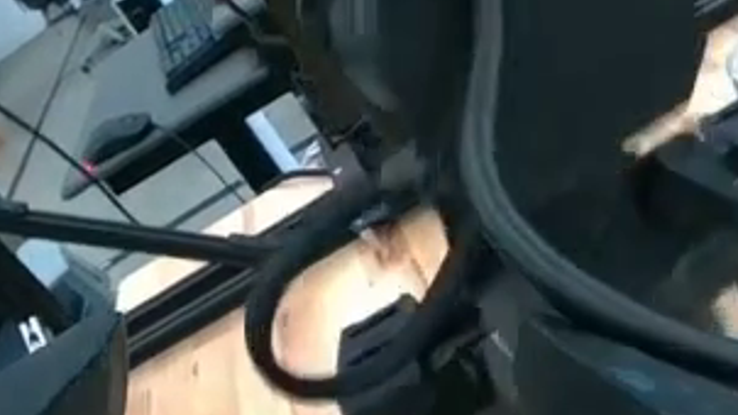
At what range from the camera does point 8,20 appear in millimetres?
5083

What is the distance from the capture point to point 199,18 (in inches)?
50.72

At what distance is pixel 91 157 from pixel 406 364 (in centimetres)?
93.3

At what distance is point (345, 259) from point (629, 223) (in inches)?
21.59

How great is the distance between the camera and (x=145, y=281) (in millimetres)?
883

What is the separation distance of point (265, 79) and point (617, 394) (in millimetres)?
1022

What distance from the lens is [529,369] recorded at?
4.24 inches

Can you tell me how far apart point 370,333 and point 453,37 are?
15.0 cm

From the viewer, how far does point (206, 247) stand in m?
0.739

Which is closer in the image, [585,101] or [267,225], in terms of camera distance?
[585,101]

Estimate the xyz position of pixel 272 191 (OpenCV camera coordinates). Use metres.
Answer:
(-0.112, -0.018, 0.898)

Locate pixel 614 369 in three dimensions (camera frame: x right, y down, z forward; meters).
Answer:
(0.026, 0.017, 0.089)

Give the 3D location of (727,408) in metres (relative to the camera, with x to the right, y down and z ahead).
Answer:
(0.033, 0.019, 0.080)

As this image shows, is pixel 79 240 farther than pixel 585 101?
Yes

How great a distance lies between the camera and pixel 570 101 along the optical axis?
16.5cm

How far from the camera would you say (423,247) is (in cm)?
69.5

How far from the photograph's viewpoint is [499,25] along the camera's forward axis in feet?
0.503

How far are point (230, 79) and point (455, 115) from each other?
0.968 metres

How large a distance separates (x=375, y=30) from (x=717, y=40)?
0.642 meters

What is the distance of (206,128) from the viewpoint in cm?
108.6

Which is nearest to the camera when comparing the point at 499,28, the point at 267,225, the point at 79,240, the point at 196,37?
the point at 499,28

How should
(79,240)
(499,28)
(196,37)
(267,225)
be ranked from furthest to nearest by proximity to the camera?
(196,37)
(267,225)
(79,240)
(499,28)

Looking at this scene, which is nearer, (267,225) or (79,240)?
(79,240)
